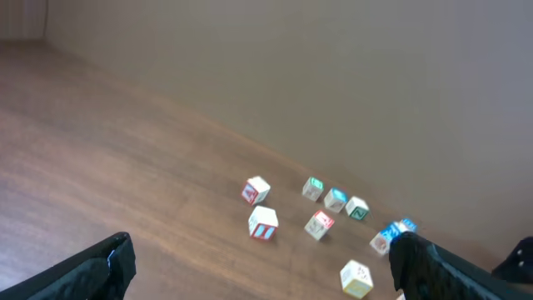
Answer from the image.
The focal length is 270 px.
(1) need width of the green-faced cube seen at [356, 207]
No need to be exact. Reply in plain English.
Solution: Looks like 0.04m.
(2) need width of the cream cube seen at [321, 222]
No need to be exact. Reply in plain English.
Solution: Looks like 0.03m.
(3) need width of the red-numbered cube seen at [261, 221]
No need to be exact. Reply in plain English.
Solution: Looks like 0.04m.
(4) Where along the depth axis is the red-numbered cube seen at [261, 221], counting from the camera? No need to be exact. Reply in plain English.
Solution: 0.36m, roughly.
